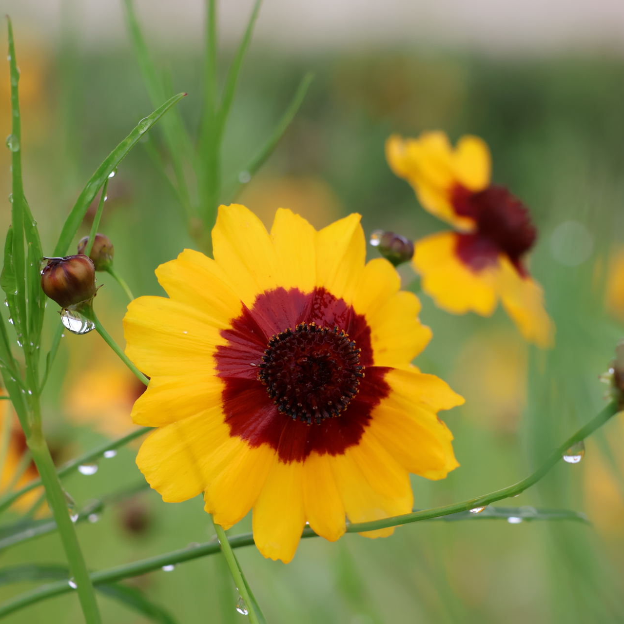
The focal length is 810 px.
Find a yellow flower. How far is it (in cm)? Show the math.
Position in the image: (285, 381)
Endpoints: (213, 229), (380, 534)
Size in pixels = √((380 − 213)² + (534 − 229)²) = 348 px
Real size ≈ 3.0 cm
Distance = focal length × real size / size in pixels = 810 × 3.0 / 348 = 7.0 cm
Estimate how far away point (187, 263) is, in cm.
6.7
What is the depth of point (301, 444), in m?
0.072
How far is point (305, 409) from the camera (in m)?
0.074
